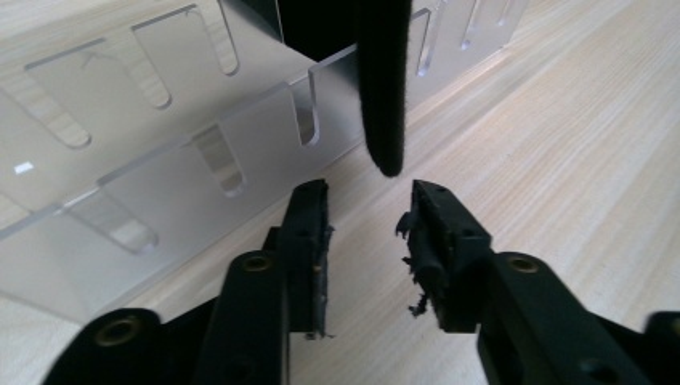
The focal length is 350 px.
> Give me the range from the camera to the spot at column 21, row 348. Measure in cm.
Approximately 14cm
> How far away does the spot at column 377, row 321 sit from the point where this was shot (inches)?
Approximately 6in
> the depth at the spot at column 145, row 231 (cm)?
Approximately 12cm
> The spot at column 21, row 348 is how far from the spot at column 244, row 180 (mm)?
Approximately 114mm
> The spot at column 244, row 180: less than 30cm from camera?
Yes
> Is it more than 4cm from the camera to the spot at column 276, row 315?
Yes
